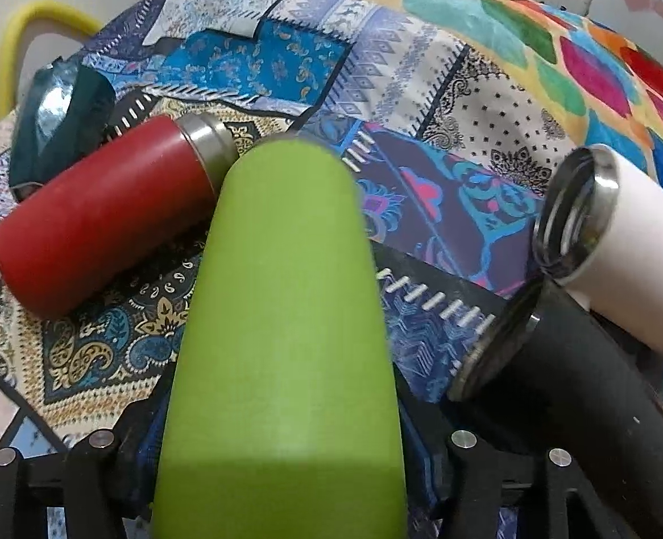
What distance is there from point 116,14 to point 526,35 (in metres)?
1.37

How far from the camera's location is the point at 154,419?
2.99 inches

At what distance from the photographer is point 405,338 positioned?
0.513 ft

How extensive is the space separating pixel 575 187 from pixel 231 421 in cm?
19.8

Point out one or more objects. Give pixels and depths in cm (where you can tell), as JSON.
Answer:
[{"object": "lime green cup", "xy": [284, 362], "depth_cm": 7.7}, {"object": "red cup", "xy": [102, 225], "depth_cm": 12.3}, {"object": "black cup", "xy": [580, 407]}, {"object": "white cup", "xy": [654, 259]}]

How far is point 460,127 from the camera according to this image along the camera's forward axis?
1.210 feet

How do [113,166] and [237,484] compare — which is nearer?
[237,484]

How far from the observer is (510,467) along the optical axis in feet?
0.22

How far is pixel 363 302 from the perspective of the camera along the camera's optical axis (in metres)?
0.10

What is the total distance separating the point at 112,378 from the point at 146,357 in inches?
0.77

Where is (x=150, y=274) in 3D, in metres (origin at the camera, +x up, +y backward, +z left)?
(-0.002, -0.162, 0.091)

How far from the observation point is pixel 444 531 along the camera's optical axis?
0.165 ft

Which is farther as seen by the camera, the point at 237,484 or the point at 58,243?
the point at 58,243

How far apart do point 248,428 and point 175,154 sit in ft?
0.39

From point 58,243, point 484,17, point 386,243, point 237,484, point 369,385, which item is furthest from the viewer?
point 484,17

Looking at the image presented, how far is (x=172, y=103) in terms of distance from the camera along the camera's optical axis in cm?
23.3

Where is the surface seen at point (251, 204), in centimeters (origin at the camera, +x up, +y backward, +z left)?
(2.1, -11.1, 2.6)

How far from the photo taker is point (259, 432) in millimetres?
65
